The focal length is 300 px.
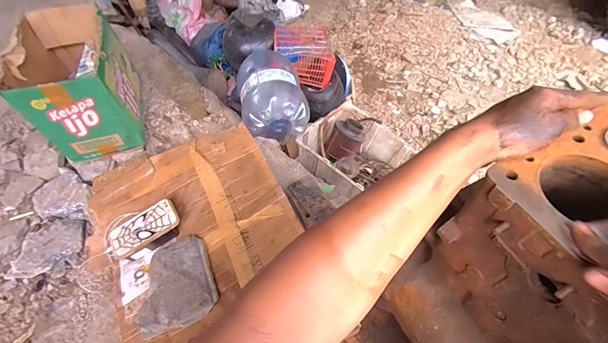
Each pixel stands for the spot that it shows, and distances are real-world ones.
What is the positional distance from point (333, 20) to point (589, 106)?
2334 millimetres

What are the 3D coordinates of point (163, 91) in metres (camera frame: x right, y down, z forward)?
(-0.518, -0.296, 1.098)

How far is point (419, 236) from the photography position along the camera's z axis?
0.272 metres

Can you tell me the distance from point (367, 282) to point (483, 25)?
8.417ft

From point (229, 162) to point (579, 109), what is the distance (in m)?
0.716

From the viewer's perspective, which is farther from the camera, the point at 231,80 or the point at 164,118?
the point at 231,80

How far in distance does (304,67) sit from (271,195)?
2.632 ft

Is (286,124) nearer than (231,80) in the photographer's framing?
Yes

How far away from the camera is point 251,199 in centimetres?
76.6

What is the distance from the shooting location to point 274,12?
169.2cm

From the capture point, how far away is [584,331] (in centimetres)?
25.5

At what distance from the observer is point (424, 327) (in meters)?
0.473

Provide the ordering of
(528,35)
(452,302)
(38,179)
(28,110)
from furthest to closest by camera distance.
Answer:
(528,35) → (38,179) → (28,110) → (452,302)

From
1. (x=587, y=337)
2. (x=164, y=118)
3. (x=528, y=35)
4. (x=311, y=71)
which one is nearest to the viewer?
(x=587, y=337)

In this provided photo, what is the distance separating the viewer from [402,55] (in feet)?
6.819

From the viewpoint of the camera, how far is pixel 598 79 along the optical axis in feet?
5.819

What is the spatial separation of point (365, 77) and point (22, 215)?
1.814 m

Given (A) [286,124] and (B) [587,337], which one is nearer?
(B) [587,337]

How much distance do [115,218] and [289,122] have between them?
2.003 ft

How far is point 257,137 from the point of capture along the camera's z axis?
1.018 meters

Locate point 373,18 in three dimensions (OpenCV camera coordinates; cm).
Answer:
(53.8, -118.4, 230.4)

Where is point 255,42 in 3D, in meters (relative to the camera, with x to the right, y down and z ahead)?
(-0.220, -0.588, 1.359)

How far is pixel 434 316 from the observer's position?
0.463 meters
